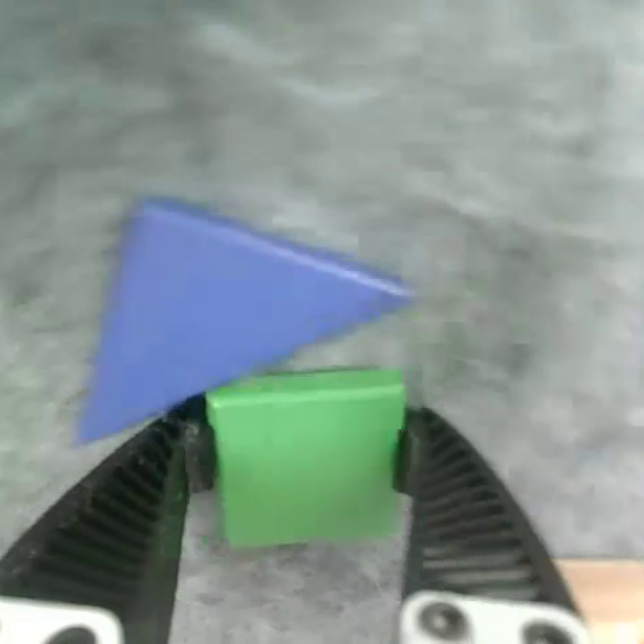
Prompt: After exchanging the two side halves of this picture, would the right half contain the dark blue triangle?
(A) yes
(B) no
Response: (A)

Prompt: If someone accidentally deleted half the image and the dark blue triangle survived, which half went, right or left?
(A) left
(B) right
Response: (B)

